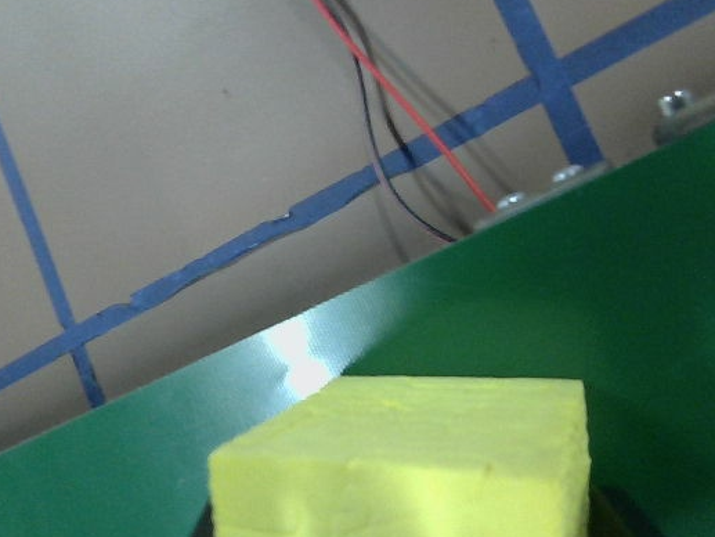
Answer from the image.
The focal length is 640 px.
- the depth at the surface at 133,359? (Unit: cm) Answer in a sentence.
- The depth of the surface at 133,359 is 28.7 cm.
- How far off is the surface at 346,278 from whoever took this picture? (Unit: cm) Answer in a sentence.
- From the lens, the surface at 346,278 is about 24.2 cm away.
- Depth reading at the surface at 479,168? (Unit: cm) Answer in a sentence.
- The estimated depth of the surface at 479,168 from the camera is 21.9 cm.
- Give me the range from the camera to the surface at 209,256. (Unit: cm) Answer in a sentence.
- The surface at 209,256 is at a depth of 26.7 cm.
